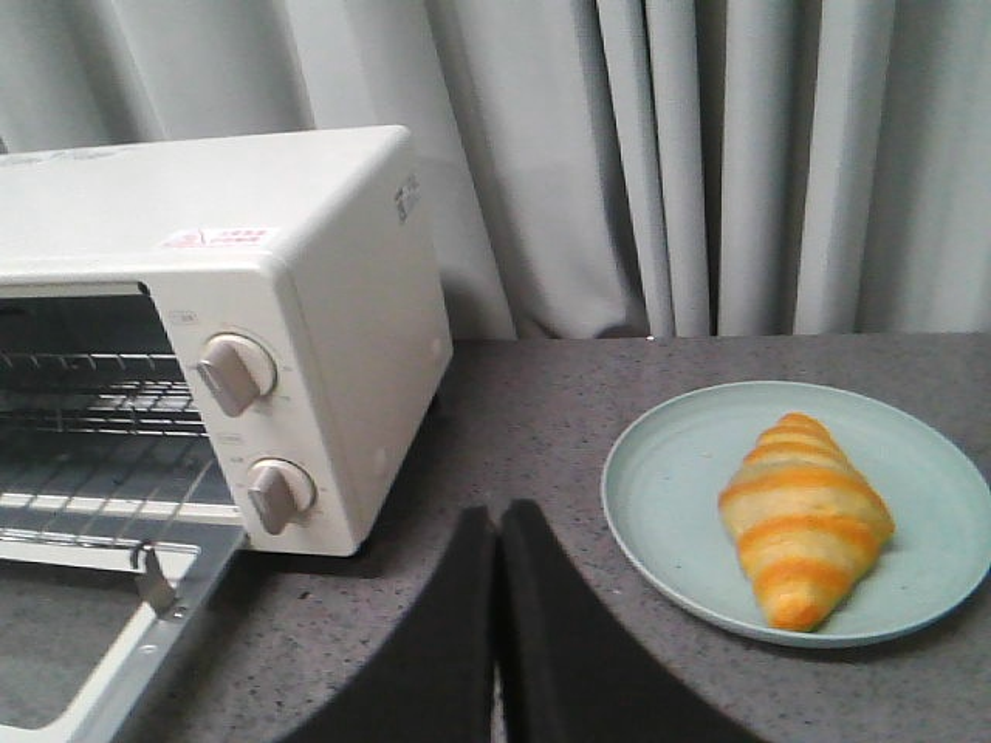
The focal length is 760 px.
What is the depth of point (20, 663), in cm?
41.2
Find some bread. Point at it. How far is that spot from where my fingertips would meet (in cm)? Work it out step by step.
Where the fingertips would meet: at (506, 561), depth ≈ 11.7 cm
Bread: at (807, 519), depth ≈ 37.0 cm
Ahead = object depth - fingertip depth = 37.0 - 11.7 = 25.3 cm
Right of the fingertips ≈ 14.8 cm
Down from the fingertips ≈ 4.8 cm
Straight-line distance = √(ahead² + right² + down²) = √(25.3² + 14.8² + 4.8²) = 29.7 cm
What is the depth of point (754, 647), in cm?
36.3
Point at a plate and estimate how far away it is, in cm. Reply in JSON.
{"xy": [669, 465], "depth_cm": 47.2}
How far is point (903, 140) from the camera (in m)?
0.517
